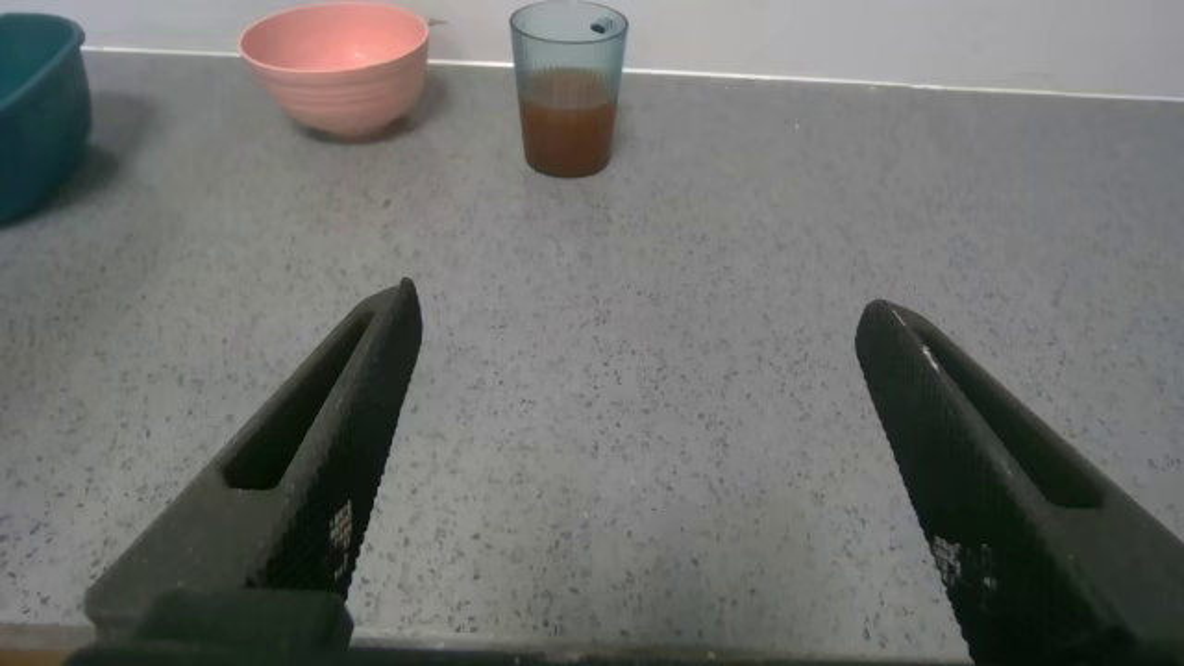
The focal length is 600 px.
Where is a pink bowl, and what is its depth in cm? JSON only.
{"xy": [335, 54], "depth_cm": 53.1}
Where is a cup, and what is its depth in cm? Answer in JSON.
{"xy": [581, 58], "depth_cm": 40.6}
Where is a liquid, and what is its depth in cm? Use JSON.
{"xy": [565, 100], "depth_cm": 42.6}
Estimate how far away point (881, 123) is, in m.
0.562
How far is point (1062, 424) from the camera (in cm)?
32.4
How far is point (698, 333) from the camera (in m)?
0.361
